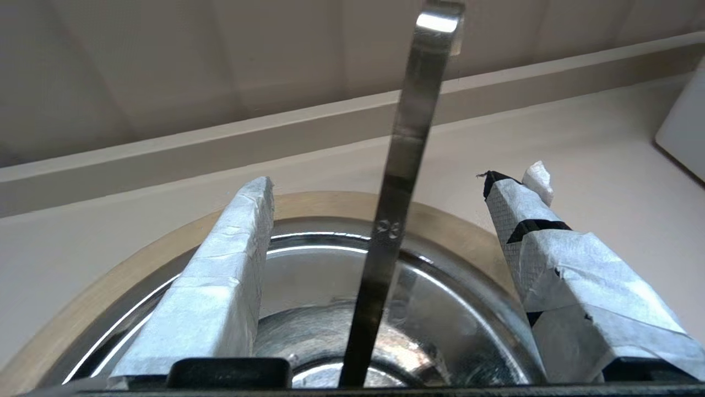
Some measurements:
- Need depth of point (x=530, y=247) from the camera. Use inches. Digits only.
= 3.6
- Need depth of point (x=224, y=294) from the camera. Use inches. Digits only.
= 3.0
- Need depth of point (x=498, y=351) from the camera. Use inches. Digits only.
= 6.2
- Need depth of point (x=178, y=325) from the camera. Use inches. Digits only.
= 2.7
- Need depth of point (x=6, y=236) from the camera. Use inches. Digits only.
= 8.2
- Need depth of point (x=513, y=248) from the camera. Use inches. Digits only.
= 4.0
